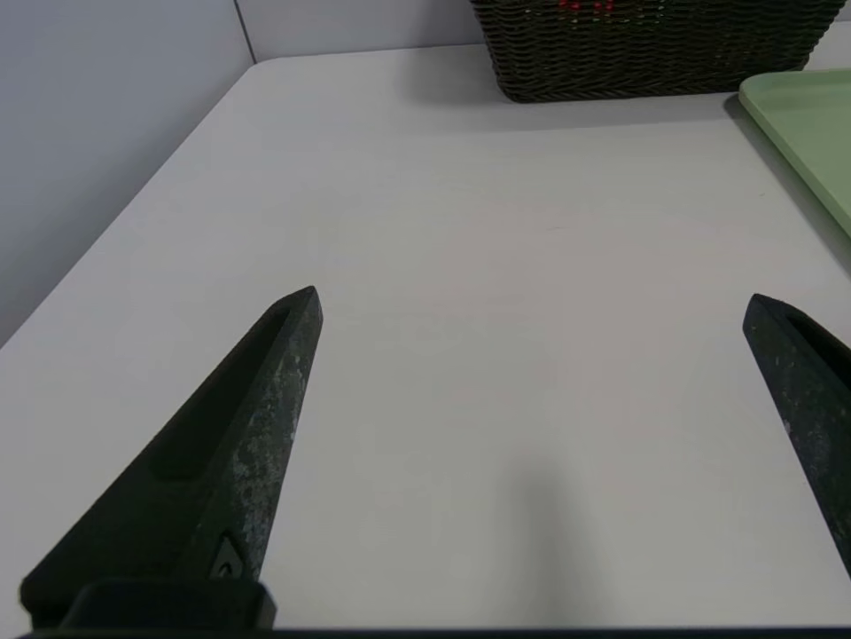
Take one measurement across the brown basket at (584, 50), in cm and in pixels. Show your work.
Actual size ≈ 23.7 cm
Edges: (489, 51), (810, 51)
Size in the image = 810 - 489 = 321 px
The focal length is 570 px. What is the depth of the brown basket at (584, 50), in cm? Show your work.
Depth = focal length * actual size / size in the image = 570 * 23.7 / 321 = 42.1 cm
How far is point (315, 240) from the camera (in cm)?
32.7
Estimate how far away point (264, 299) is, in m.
0.289
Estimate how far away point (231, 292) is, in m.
0.296
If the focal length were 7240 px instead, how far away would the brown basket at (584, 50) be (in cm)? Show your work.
Depth = focal length * actual size / size in the image = 7240 * 23.7 / 321 = 534.5 cm
